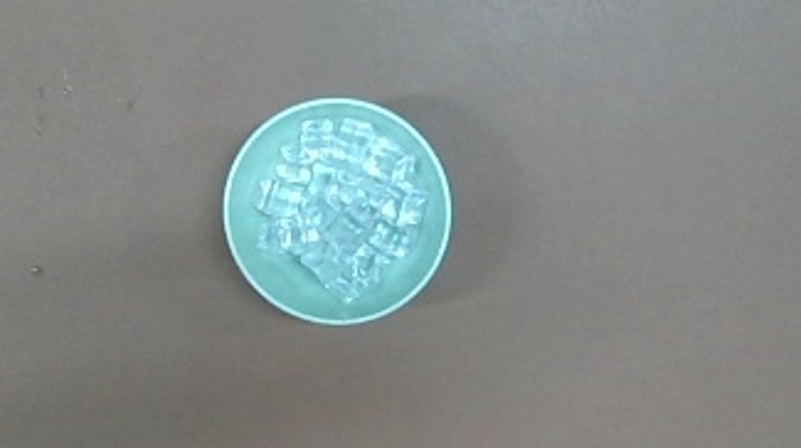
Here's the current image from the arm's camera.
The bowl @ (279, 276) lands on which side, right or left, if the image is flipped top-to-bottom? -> left
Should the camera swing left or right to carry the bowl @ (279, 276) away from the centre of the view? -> right
